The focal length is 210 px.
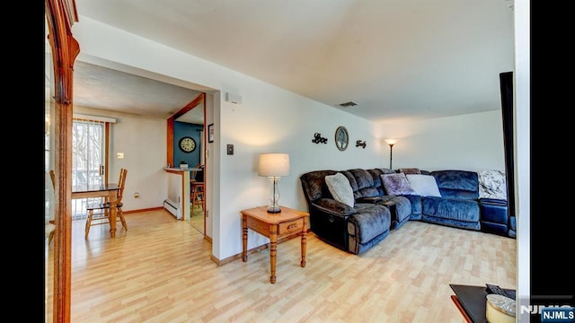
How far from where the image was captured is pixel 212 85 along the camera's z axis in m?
2.23

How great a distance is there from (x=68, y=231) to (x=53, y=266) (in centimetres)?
24

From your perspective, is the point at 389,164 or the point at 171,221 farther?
the point at 389,164

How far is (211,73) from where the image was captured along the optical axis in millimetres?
2225

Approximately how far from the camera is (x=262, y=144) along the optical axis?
273 cm

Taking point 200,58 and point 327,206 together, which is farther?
point 327,206

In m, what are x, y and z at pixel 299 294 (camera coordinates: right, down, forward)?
(0.11, 1.17, 1.81)

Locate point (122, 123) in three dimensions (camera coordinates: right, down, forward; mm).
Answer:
(-3618, -838, 4523)

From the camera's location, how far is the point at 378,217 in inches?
109

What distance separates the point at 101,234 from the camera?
3.16 meters

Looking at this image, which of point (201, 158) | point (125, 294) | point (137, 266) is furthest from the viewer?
point (201, 158)

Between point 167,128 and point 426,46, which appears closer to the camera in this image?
point 426,46

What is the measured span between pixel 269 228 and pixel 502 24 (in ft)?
8.38

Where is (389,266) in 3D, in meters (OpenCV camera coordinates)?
(1.13, 1.17, 2.29)

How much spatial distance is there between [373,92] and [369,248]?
7.42 ft

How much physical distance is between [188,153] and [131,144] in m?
1.35

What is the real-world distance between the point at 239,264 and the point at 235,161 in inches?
46.1

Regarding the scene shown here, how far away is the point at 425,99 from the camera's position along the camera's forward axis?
11.3 feet

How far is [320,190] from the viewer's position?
3182 mm

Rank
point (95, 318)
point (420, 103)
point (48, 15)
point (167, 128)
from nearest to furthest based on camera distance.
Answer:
point (48, 15) < point (95, 318) < point (420, 103) < point (167, 128)

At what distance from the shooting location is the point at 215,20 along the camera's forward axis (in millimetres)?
1549

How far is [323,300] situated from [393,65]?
8.01 feet

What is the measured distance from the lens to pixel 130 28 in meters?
1.65
